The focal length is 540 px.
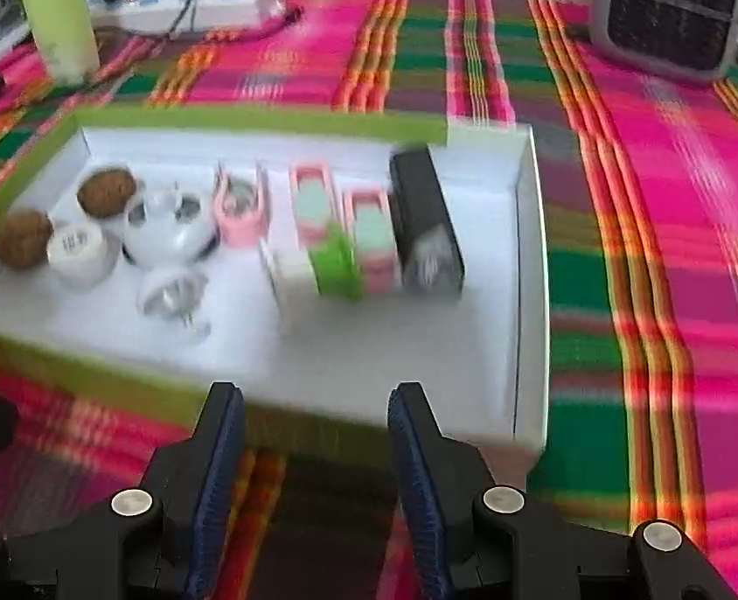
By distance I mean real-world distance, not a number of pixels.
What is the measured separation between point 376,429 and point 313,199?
109 mm

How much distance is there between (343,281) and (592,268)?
0.110 metres

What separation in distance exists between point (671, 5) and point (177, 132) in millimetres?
334

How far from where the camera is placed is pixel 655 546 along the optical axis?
69mm

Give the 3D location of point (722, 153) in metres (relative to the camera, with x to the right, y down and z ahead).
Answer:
(0.224, -0.085, 0.275)

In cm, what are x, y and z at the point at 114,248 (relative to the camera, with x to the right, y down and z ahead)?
(-11.5, -2.2, 22.4)

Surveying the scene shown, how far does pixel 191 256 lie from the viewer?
0.212m

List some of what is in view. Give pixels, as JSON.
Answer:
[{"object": "tray", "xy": [530, 290]}]

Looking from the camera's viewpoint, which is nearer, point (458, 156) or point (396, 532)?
point (396, 532)

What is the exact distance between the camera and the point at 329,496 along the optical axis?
0.515 ft

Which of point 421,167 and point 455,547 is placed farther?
point 421,167

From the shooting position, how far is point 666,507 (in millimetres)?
148

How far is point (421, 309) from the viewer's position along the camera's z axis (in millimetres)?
202

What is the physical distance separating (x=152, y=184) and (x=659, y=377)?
24.8cm

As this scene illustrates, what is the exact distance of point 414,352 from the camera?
0.624ft

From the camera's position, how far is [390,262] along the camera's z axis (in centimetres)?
19.2

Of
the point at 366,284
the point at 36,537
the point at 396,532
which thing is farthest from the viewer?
the point at 366,284

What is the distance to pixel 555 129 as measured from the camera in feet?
0.937
